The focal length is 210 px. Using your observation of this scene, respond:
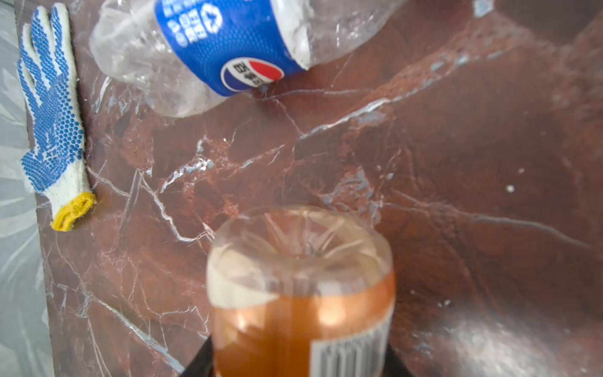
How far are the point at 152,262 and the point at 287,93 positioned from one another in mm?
156

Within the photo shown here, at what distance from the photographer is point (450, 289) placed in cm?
8.4

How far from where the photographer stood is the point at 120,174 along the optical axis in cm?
18.0

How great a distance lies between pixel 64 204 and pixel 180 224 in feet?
0.495

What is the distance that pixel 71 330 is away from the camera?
234 mm

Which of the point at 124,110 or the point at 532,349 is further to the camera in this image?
the point at 124,110

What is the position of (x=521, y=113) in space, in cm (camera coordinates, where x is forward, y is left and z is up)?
(7.3, -7.8, 2.5)

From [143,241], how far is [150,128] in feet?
0.273

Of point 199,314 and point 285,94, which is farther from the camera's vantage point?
point 199,314

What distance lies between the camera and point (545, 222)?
0.071 metres

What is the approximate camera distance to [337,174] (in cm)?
10.1

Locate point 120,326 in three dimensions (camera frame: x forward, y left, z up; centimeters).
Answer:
(19.0, 15.6, -11.4)

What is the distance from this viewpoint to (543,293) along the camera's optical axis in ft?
0.237

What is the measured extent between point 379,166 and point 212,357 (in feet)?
0.292

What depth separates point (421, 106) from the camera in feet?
0.280

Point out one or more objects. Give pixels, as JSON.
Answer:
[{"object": "brown bottle", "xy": [300, 294]}]

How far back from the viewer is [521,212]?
74 mm

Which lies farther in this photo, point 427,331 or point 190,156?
point 190,156
